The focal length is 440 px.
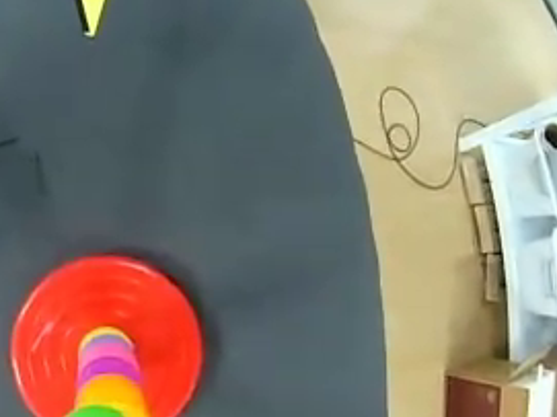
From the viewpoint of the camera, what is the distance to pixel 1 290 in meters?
0.32

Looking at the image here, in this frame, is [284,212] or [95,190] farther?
[284,212]

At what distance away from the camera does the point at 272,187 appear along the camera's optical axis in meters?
0.43

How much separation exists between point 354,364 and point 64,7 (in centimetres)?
48.4

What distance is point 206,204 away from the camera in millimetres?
407

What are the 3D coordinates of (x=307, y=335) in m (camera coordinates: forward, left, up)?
(0.420, -0.032, -0.122)

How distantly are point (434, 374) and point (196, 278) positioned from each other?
1232 mm

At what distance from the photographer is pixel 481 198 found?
154.7cm

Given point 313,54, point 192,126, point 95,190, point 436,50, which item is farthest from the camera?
point 436,50

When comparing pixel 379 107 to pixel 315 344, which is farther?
pixel 379 107

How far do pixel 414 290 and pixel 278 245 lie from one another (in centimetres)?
104.9

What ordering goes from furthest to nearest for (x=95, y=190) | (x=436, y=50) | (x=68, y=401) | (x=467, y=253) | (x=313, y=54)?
(x=436, y=50)
(x=467, y=253)
(x=313, y=54)
(x=95, y=190)
(x=68, y=401)

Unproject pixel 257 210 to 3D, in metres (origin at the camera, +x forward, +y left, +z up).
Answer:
(0.424, 0.020, -0.002)

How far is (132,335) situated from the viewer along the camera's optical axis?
1.112 feet

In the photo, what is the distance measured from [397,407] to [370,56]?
1.15m

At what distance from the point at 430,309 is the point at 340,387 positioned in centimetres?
105.3

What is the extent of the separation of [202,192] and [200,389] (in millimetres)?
185

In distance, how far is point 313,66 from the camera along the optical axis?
1.585 feet

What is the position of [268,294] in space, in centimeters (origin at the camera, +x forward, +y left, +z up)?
(41.3, 0.9, -8.2)

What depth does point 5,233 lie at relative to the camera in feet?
1.09

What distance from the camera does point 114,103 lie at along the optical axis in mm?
394

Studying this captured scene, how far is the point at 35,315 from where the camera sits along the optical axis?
0.31 m

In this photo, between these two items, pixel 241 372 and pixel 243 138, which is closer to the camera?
pixel 241 372
